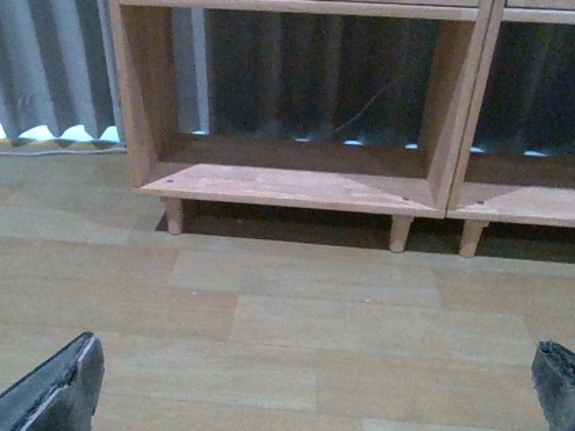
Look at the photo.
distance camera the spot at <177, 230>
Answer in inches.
44.0 inches.
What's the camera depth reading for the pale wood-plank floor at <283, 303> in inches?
38.7 inches.
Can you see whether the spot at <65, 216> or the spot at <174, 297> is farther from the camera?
The spot at <65, 216>.
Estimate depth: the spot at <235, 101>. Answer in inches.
48.8 inches.
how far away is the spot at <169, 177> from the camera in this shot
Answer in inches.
42.6 inches.
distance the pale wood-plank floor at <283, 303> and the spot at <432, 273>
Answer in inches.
12.3 inches.
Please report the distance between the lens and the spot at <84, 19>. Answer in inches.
48.5 inches.
